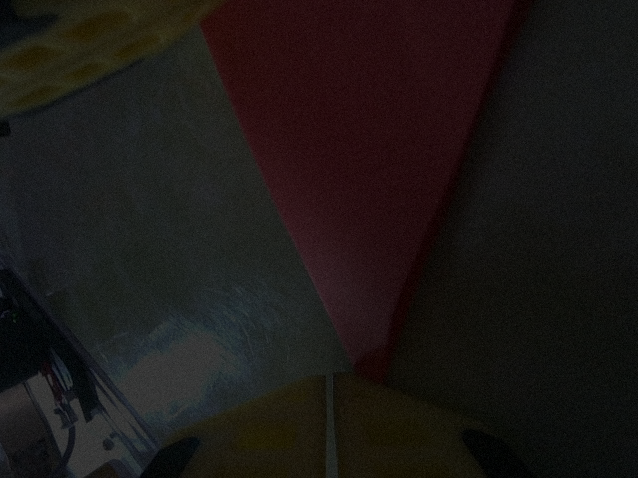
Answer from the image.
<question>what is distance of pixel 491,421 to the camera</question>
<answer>2.7 inches.</answer>
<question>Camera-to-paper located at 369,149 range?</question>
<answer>2.6 inches.</answer>
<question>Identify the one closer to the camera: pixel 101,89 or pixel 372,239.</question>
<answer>Pixel 372,239.</answer>
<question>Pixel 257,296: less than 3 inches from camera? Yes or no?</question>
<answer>No.</answer>
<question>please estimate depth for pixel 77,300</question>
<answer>9.6 inches.</answer>
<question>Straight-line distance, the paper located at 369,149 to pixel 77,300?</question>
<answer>9.7 inches.</answer>
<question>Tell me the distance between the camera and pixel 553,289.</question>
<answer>2.2 inches.</answer>
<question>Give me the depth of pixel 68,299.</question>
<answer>10.2 inches.</answer>
